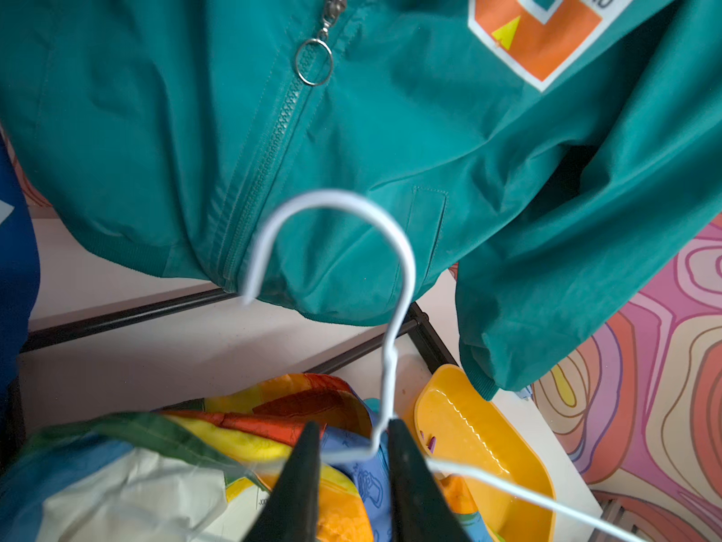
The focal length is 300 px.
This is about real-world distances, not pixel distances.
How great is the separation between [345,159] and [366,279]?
0.276 feet

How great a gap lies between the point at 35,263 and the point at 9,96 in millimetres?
129

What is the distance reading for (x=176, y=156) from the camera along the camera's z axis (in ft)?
0.566

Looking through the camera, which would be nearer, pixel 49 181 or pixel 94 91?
pixel 94 91

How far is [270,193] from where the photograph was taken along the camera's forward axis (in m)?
0.181

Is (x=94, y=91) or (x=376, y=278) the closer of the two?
(x=94, y=91)

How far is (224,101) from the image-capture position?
0.500 ft

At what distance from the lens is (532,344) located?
0.782 feet

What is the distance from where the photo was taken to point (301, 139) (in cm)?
17.3

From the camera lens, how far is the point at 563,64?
140 millimetres

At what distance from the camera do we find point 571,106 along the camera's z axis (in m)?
0.164

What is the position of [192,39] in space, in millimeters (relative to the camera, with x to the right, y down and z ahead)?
(-80, -103, 140)

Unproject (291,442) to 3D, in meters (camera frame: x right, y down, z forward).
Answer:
(-0.050, 0.116, 0.219)

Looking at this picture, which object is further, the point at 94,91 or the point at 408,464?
the point at 94,91

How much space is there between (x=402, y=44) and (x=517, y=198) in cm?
10.9

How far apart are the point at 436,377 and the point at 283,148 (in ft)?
1.427

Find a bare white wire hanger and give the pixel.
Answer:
(341,202)

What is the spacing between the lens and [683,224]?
0.169 m
